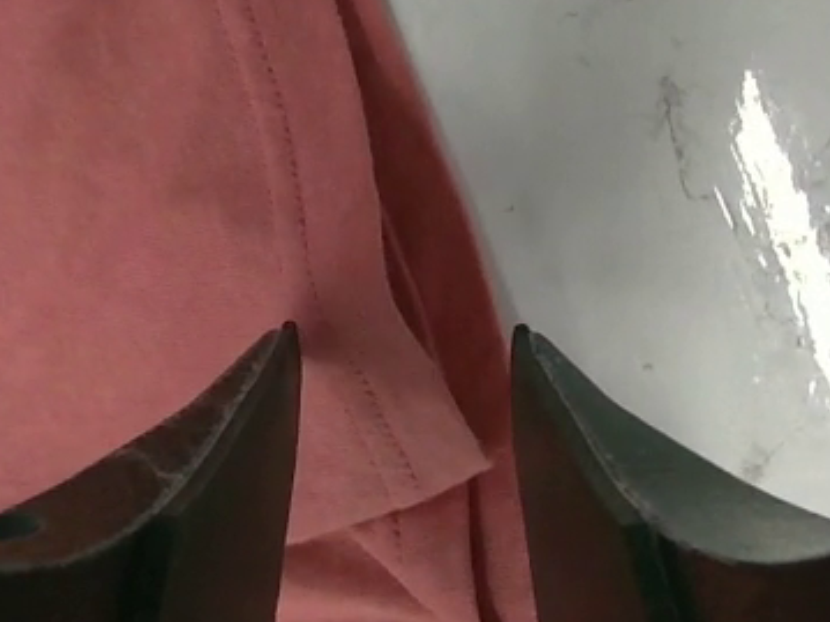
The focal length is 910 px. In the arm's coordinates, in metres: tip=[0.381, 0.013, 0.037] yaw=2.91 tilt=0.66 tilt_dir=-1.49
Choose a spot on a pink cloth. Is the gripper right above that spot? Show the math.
Pink cloth: at (65, 121)
Spot straight below the gripper: (426, 318)
Error right in the image ≈ -0.069 m
Error up in the image ≈ 0.035 m
Image right, in the arm's axes = (cos(yaw), sin(yaw)) = (cos(2.91), sin(2.91)) = (-0.973, 0.230)
Image up, in the arm's axes = (-sin(yaw), cos(yaw)) = (-0.230, -0.973)
Move = error right × image right + error up × image up = -0.069 × (-0.973, 0.230) + 0.035 × (-0.230, -0.973) = (0.059, -0.050) m
New position = tip + move = (0.381, 0.013) + (0.059, -0.050) = (0.440, -0.037) m
Length of the move = √(0.059² + (-0.050)²) = 0.077 m
Lined up (within 0.02 m)? 0.077 ≥ 0.02, so no
